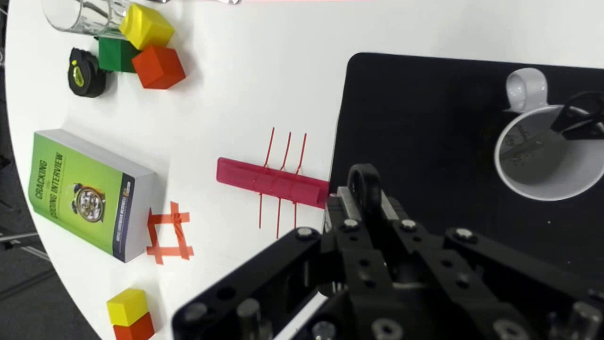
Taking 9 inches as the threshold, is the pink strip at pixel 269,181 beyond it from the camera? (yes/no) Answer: yes
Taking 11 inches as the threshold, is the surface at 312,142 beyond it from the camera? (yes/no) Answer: yes
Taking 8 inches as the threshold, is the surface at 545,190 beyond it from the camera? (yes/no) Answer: yes
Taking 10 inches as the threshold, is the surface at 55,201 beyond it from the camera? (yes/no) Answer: yes
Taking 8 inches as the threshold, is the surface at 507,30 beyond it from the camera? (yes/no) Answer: yes
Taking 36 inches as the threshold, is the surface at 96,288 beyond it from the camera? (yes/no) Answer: no
